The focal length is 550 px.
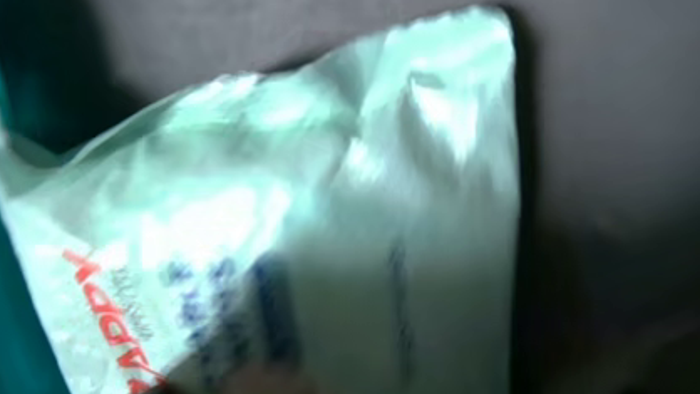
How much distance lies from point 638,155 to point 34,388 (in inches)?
4.34

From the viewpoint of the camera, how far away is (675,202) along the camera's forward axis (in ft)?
0.280

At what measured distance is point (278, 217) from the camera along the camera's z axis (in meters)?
0.078

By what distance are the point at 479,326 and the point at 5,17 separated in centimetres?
8.9

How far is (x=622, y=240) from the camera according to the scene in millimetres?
90

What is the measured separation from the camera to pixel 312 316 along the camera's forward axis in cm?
8.3

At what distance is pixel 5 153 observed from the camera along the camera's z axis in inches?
3.28

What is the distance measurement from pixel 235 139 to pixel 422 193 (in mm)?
29

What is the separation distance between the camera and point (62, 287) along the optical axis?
8.5cm

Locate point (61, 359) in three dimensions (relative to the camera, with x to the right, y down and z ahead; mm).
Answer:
(-48, 27, 92)

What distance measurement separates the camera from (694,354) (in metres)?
0.095

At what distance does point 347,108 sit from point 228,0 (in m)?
0.027

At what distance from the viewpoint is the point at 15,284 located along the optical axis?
91 mm

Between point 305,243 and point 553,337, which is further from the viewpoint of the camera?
point 553,337

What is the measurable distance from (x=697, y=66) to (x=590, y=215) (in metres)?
0.027

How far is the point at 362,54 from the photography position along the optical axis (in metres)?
0.083

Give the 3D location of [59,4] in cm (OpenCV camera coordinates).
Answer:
(-4.7, -3.1, 9.3)

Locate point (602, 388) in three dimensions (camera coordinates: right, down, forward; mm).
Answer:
(49, 37, 101)
